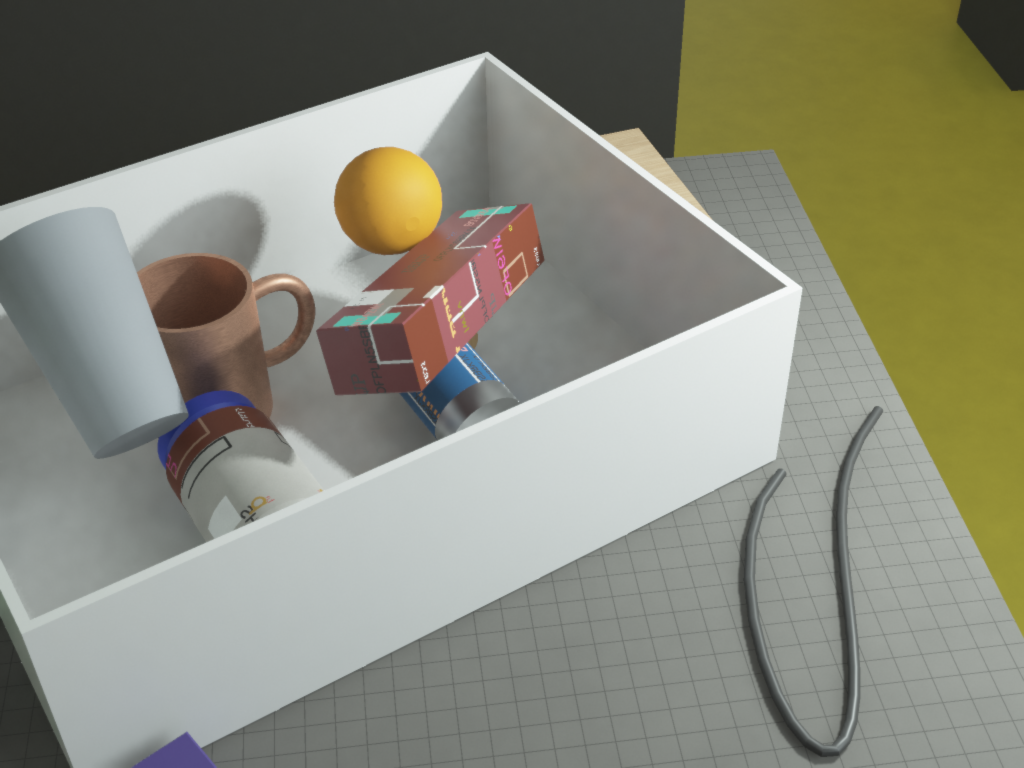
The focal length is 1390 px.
Seen from the camera, the box at column 430, row 302 lies at a depth of 69 centimetres.
The range from the camera to the spot at pixel column 849, row 623 is 69 centimetres.
The real-world distance between the spot at pixel column 451, row 57 and the cup at column 90, row 328 is approximately 71 centimetres.
In this image, the depth of the cup at column 90, row 328 is roughly 68 centimetres.
From the viewpoint of this photo, the spot at pixel column 610, row 469 is 70 centimetres away.
The distance between the lens and the spot at pixel column 505, row 171 is 92 centimetres.
